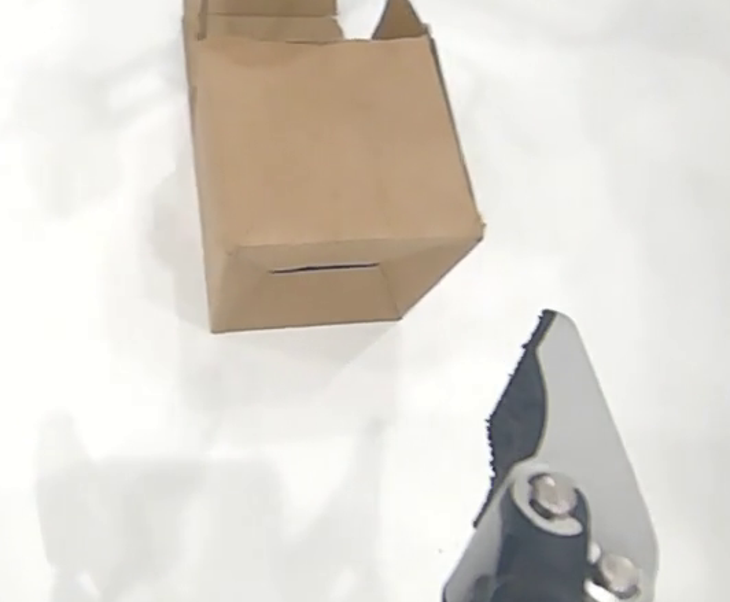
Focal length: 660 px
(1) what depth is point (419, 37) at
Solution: 244 mm
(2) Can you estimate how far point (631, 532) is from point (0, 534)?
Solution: 204 mm
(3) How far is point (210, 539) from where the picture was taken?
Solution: 231 mm
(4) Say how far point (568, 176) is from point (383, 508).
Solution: 182 mm
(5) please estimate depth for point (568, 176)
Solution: 338 mm
